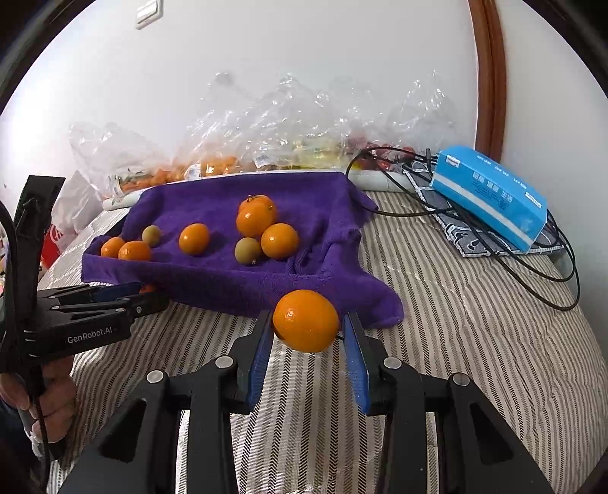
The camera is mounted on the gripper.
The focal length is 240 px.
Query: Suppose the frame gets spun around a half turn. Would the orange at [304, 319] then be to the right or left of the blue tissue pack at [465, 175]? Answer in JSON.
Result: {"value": "right"}
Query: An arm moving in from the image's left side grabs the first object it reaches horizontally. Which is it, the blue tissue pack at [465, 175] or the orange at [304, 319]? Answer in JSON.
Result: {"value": "the orange"}
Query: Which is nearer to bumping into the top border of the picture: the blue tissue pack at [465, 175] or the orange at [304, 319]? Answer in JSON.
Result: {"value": "the blue tissue pack"}
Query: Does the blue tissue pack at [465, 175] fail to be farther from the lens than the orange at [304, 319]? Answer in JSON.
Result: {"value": "no"}
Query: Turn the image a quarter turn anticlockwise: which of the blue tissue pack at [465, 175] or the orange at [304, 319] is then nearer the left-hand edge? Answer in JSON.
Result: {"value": "the blue tissue pack"}
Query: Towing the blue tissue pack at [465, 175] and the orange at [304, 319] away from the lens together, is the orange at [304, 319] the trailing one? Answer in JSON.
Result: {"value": "yes"}
